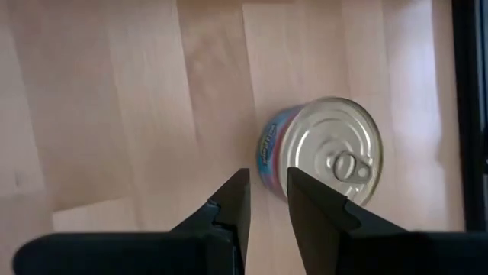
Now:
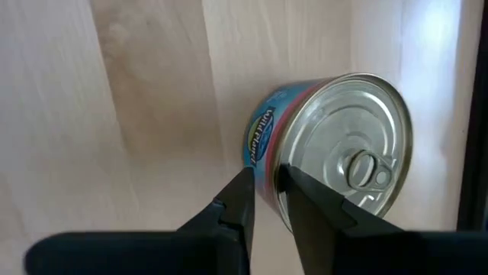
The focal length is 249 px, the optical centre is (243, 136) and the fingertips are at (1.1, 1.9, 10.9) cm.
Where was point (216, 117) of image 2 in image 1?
[255, 124]
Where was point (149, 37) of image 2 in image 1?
[216, 70]
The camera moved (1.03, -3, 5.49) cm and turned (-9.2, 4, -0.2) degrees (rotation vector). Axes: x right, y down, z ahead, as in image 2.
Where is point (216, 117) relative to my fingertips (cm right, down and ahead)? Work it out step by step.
Same point in image 1: (255, 124)
Lens distortion: small
With the camera's turn undone = (255, 124) rotated by (9.2, -4, 0.2) degrees = (238, 83)
Parallax in y = 83 - 117 = -34 px
Pixels from centre = 83 - 136 = -53 px
Depth = (focal length * move down - pixels from centre * move ahead) / parallax = (249 * (-3) - (-53) * 5.49) / (-34) = (-747 - (-290.97)) / (-34) = -456.03 / (-34) = 13.4 cm
Right of the camera = (x - centre x) * depth / focal length = (216 - 243) * 13.4 / 249 = -1.5 cm
Down from the camera = (y - centre y) * depth / focal length = (117 - 136) * 13.4 / 249 = -1.0 cm
From the fingertips = (right, down, depth) - fingertips = (-1.5, -1.0, 13.4) - (1.1, 1.9, 10.9) = (-2.6, -2.9, 2.5) cm
Between the fingers? no
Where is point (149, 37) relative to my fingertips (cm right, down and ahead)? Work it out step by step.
Same point in image 1: (216, 70)
Lens distortion: small
With the camera's turn undone = (216, 70) rotated by (9.2, -4, 0.2) degrees = (196, 24)
Parallax in x = 196 - 149 = 47 px
Pixels from centre = 196 - 243 = -47 px
Depth = (focal length * move right - pixels from centre * move ahead) / parallax = (249 * 1.03 - (-47) * 5.49) / 47 = (256.47 - (-258.03)) / 47 = 514.5 / 47 = 10.9 cm
Right of the camera = (x - centre x) * depth / focal length = (149 - 243) * 10.9 / 249 = -4.1 cm
Down from the camera = (y - centre y) * depth / focal length = (37 - 136) * 10.9 / 249 = -4.3 cm
From the fingertips = (right, down, depth) - fingertips = (-4.1, -4.3, 10.9) - (1.1, 1.9, 10.9) = (-5.2, -6.2, 0.0) cm
Between the fingers? no
